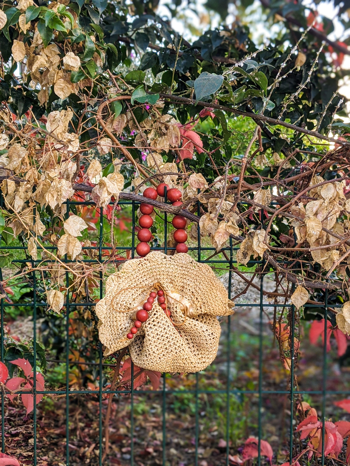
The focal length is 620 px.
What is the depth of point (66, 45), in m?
1.03
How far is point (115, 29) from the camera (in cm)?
124.4
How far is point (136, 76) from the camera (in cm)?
103.8
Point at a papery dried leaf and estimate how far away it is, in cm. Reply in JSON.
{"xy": [221, 235], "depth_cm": 97.4}
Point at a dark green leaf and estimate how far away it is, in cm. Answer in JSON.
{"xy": [206, 85], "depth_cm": 93.9}
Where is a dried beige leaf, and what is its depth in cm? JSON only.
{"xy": [245, 251], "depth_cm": 100.3}
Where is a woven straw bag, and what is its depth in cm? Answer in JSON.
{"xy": [158, 327], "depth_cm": 98.4}
